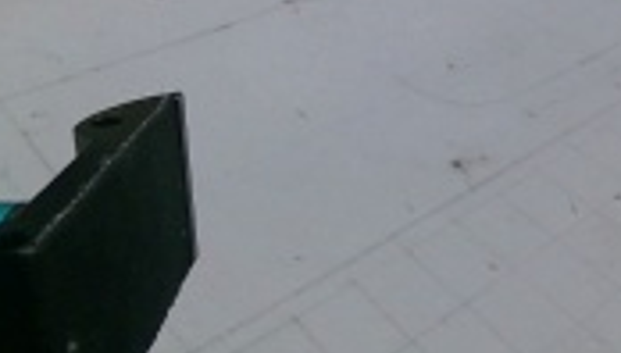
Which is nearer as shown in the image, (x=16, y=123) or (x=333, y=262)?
(x=333, y=262)

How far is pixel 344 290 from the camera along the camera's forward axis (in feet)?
0.70

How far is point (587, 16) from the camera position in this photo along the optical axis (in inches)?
13.07

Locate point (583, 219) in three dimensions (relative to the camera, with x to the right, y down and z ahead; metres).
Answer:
(0.085, 0.013, 0.235)

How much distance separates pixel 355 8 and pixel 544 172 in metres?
0.12

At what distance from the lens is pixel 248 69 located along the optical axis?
292mm

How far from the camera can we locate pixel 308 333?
0.667 feet

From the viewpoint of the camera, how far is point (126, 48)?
300mm

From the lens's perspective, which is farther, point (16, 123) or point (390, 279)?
point (16, 123)

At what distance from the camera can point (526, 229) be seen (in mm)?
232

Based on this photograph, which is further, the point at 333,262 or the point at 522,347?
the point at 333,262

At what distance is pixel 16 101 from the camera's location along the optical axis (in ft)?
0.90

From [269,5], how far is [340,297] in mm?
159

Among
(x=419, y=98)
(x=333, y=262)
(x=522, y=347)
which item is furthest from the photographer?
(x=419, y=98)

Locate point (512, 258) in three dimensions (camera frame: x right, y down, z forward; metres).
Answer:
(0.059, 0.024, 0.223)

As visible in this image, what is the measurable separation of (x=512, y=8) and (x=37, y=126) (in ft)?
0.66

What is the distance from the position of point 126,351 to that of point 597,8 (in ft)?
1.00

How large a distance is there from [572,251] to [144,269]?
0.541ft

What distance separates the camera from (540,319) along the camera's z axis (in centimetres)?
20.7

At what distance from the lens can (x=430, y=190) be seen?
24.4 cm

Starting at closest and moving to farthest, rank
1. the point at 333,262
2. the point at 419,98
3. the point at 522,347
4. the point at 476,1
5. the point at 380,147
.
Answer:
the point at 522,347 → the point at 333,262 → the point at 380,147 → the point at 419,98 → the point at 476,1

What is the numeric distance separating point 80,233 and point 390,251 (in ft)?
0.51

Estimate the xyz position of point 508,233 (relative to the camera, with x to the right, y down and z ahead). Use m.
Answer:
(0.060, 0.017, 0.231)
